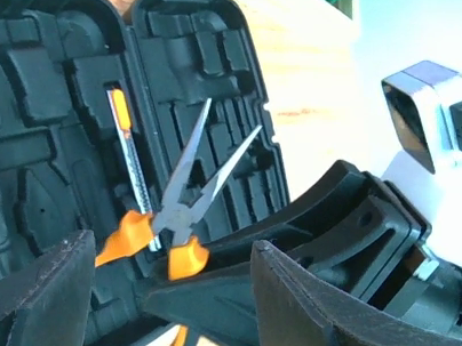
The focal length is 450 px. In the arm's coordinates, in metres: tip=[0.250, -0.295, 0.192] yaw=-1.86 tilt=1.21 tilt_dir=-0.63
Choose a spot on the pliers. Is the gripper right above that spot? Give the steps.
Pliers: at (178, 217)
Where the gripper would land: (4, 259)
Offset right in the picture ≈ 0.042 m
Offset up in the picture ≈ 0.019 m
Picture right, in the arm's axes = (cos(yaw), sin(yaw)) = (cos(-1.86), sin(-1.86)) = (-0.285, -0.958)
Picture up, in the arm's axes = (-sin(yaw), cos(yaw)) = (0.958, -0.285)
Move = offset right × picture right + offset up × picture up = 0.042 × (-0.285, -0.958) + 0.019 × (0.958, -0.285) = (0.006, -0.046) m
Goal = tip + move = (0.250, -0.295) + (0.006, -0.046) = (0.256, -0.341) m
Distance to move = √(0.006² + (-0.046)²) = 0.046 m
Lined up (within 0.02 m)? 0.046 ≥ 0.02, so no
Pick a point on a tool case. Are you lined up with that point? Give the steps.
Tool case: at (23, 62)
Where the gripper would land: (4, 259)
Offset right in the picture ≈ -0.002 m
Offset up in the picture ≈ 0.123 m
Picture right, in the arm's axes = (cos(yaw), sin(yaw)) = (cos(-1.86), sin(-1.86)) = (-0.285, -0.958)
Picture up, in the arm's axes = (-sin(yaw), cos(yaw)) = (0.958, -0.285)
Move = offset right × picture right + offset up × picture up = -0.002 × (-0.285, -0.958) + 0.123 × (0.958, -0.285) = (0.118, -0.033) m
Goal = tip + move = (0.250, -0.295) + (0.118, -0.033) = (0.368, -0.328) m
Distance to move = √(0.118² + (-0.033)²) = 0.123 m
Lined up (within 0.02 m)? 0.123 ≥ 0.02, so no
